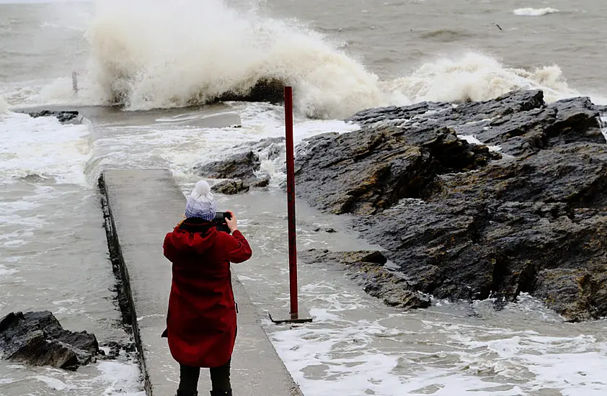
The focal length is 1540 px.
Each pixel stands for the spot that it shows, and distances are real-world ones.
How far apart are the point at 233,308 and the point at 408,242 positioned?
8405 millimetres

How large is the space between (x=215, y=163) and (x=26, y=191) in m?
3.06

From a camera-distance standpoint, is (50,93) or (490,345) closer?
(490,345)

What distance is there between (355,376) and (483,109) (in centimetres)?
1659

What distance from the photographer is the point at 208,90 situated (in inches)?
1588

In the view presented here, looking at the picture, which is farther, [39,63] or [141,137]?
[39,63]

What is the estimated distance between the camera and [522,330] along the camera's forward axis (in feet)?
40.2

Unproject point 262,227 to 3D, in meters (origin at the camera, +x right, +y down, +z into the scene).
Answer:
(-0.49, 0.35, 18.58)

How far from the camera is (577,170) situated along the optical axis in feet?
57.4

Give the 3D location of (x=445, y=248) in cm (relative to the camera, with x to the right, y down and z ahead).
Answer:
(138, 49, 1498)

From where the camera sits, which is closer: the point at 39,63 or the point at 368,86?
the point at 368,86

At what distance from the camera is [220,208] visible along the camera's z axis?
1998 centimetres

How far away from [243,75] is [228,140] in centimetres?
1339

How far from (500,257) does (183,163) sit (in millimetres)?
11148

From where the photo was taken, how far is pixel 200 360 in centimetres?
754

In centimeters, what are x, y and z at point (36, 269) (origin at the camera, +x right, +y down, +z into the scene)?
(-273, 73, 1580)

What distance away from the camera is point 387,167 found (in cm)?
2003

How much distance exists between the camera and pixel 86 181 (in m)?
23.7

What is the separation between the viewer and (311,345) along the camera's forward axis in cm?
1174

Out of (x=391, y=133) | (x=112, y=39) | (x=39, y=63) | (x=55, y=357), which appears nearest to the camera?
(x=55, y=357)

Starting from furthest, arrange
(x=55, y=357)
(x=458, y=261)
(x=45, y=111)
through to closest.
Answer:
(x=45, y=111) > (x=458, y=261) > (x=55, y=357)

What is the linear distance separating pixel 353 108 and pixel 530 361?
2713cm

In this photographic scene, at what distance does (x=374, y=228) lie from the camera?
1758cm
